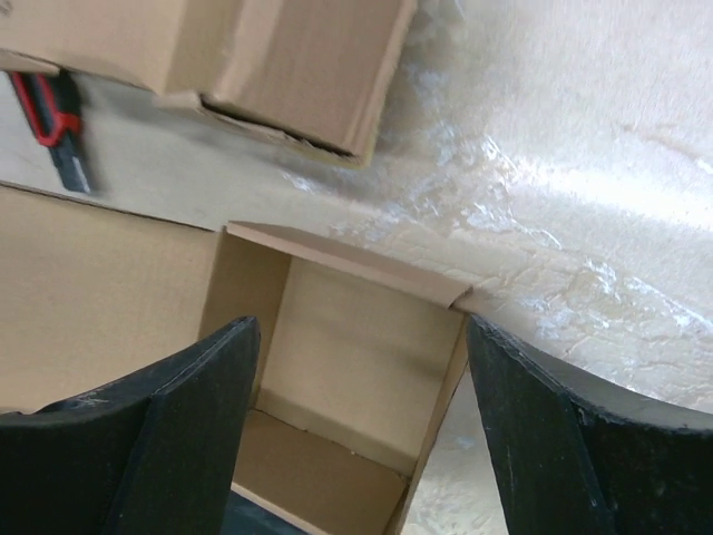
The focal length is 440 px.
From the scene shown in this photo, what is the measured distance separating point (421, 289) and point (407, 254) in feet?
0.233

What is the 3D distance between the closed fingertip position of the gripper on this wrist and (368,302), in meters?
0.082

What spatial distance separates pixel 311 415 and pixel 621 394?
189 millimetres

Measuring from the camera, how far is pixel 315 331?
0.792 feet

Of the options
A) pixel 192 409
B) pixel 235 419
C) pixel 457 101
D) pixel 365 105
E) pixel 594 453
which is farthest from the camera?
pixel 457 101

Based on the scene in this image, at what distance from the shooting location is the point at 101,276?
7.02 inches

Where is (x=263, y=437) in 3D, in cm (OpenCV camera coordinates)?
(-5.3, 8.5, 22.7)

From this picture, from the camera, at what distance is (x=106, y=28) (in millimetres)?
226

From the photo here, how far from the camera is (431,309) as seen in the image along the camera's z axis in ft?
0.728

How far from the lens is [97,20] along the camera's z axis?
23.1cm

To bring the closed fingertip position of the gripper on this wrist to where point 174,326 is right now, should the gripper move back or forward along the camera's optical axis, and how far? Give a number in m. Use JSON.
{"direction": "forward", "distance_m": 0.035}

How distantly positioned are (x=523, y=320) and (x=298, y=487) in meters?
0.129

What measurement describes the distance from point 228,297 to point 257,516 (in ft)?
0.476

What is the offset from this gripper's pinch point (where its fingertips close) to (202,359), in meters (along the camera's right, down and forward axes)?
(-0.037, 0.002, -0.047)

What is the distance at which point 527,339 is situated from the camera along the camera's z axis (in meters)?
0.210

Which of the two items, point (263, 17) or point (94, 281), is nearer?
point (263, 17)

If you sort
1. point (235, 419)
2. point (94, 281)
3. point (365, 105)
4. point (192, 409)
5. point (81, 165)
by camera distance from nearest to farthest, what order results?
point (192, 409)
point (235, 419)
point (365, 105)
point (94, 281)
point (81, 165)

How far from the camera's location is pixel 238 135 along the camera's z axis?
0.246 metres

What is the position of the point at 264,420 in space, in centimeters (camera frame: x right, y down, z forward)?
(-5.6, 8.2, 24.3)

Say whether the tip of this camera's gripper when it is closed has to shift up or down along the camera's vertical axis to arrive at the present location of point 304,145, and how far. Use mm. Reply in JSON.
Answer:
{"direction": "up", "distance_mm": 62}

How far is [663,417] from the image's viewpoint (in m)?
0.068

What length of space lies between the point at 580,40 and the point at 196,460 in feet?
0.722

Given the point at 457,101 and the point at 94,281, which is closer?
the point at 94,281

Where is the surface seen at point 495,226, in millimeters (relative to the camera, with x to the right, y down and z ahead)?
(62, -23, 210)

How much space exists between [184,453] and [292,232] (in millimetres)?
134

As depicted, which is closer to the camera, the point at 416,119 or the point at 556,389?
the point at 556,389

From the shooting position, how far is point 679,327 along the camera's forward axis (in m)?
0.191
